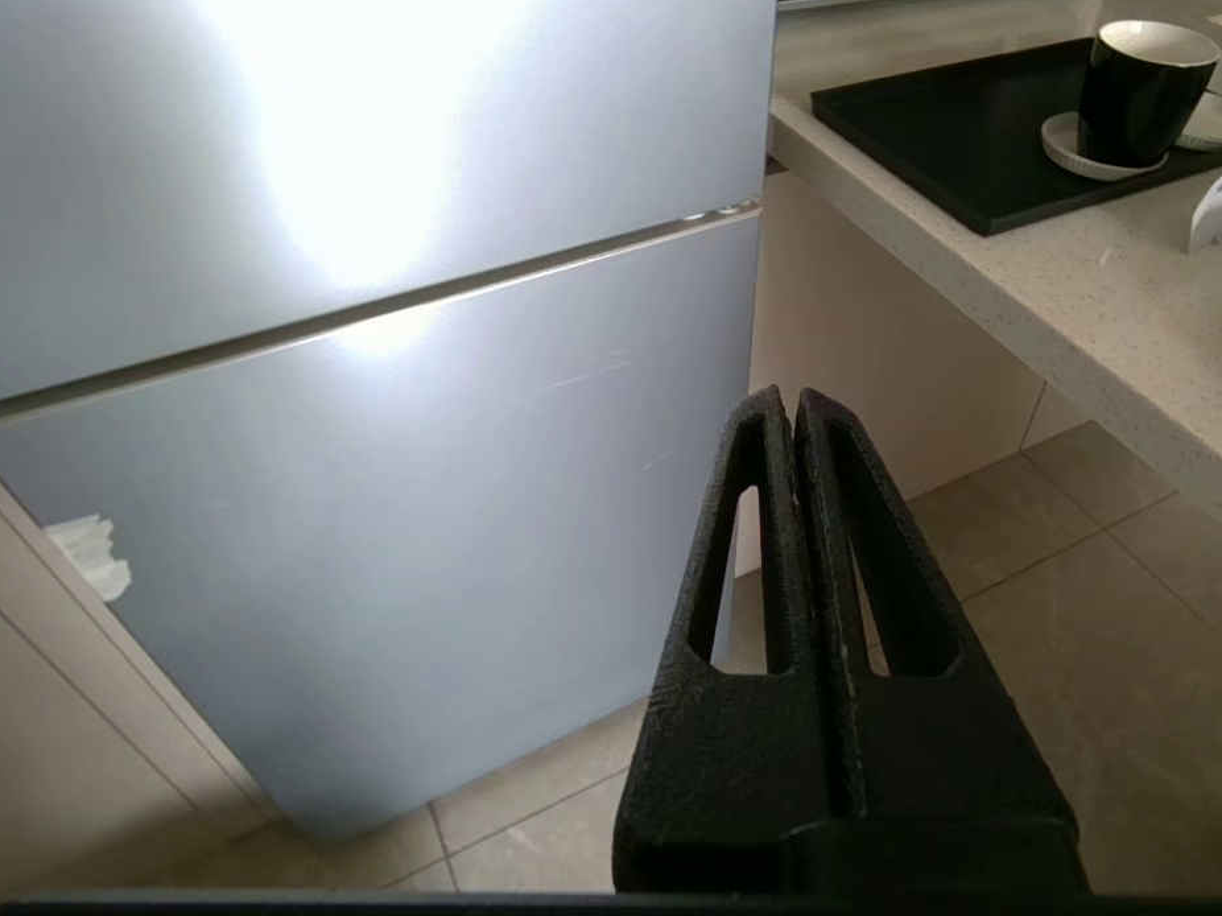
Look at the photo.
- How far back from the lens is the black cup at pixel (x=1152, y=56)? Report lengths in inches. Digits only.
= 26.1
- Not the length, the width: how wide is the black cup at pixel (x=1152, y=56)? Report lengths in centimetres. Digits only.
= 8.3
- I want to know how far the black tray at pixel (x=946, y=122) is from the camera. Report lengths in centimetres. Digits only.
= 75.2
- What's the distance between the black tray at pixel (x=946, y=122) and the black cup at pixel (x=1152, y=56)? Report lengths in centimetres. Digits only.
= 16.5
